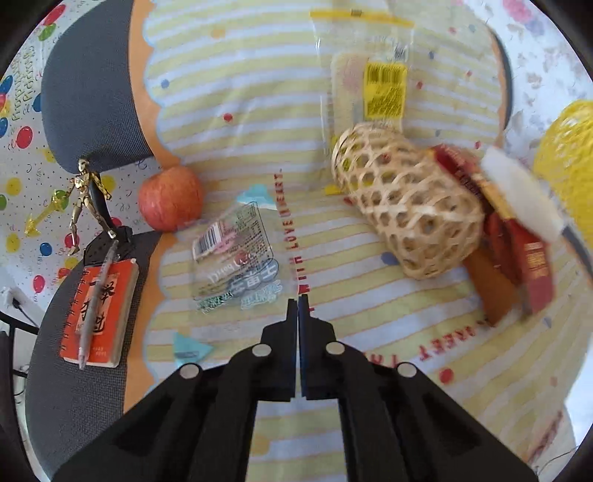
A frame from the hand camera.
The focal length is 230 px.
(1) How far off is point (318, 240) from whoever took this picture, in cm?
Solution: 19.0 centimetres
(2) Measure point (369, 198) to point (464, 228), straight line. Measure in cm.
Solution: 7.5 centimetres
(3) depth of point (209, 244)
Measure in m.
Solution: 0.200 metres
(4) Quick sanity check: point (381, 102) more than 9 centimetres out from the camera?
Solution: yes
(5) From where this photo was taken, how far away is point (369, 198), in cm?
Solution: 16.2 centimetres
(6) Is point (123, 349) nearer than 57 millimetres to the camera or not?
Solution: no
